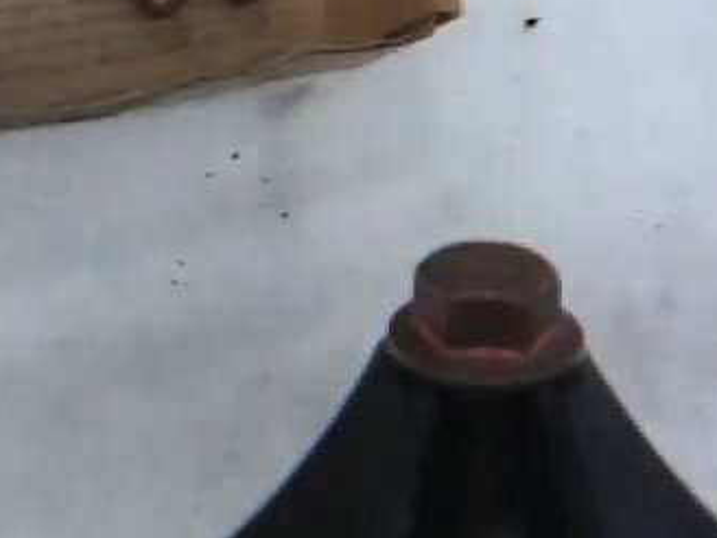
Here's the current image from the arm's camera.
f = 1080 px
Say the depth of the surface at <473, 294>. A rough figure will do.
Approx. 11 cm
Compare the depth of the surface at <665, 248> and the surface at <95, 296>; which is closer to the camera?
The surface at <95, 296>
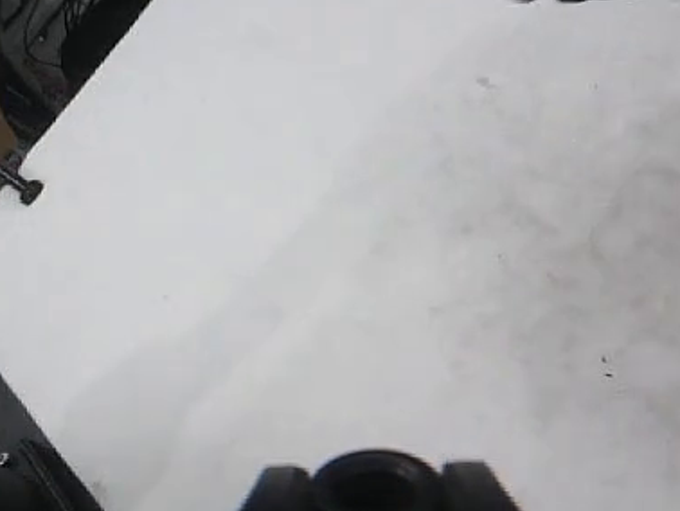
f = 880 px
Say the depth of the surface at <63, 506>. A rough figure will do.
Approx. 50 cm
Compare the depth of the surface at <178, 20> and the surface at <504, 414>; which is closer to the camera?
The surface at <504, 414>
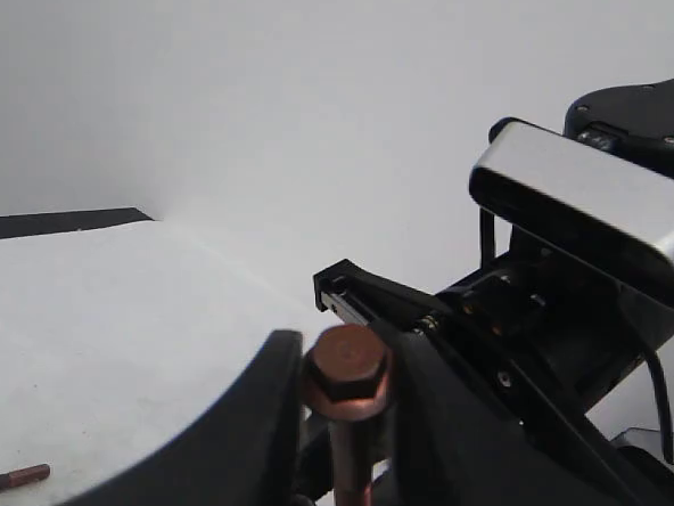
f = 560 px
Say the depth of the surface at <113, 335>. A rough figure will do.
Approx. 57 cm
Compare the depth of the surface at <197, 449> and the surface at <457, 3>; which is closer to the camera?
The surface at <197, 449>
